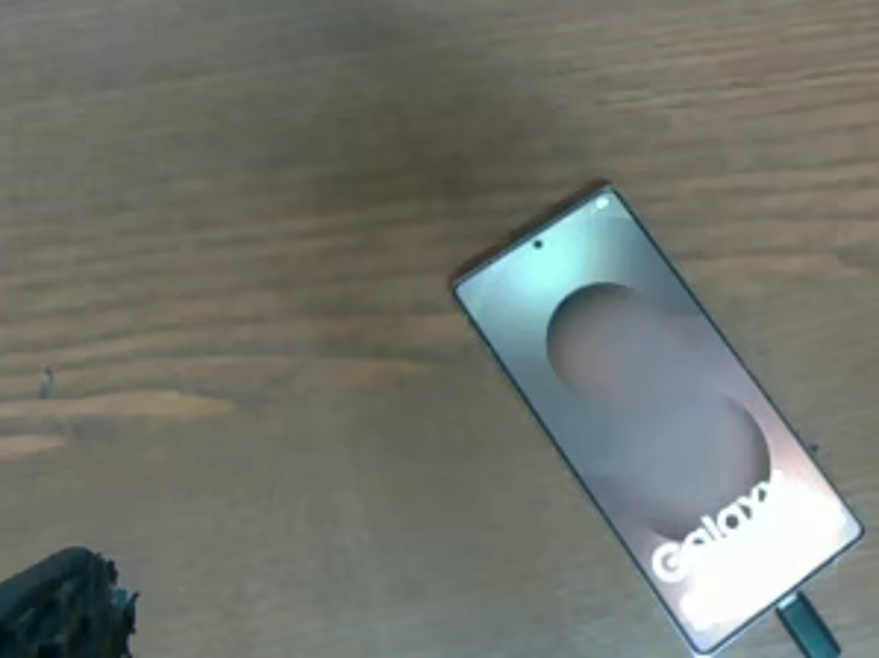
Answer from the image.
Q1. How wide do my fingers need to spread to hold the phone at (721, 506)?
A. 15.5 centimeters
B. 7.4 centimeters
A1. B. 7.4 centimeters

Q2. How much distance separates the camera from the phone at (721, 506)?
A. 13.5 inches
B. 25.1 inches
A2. A. 13.5 inches

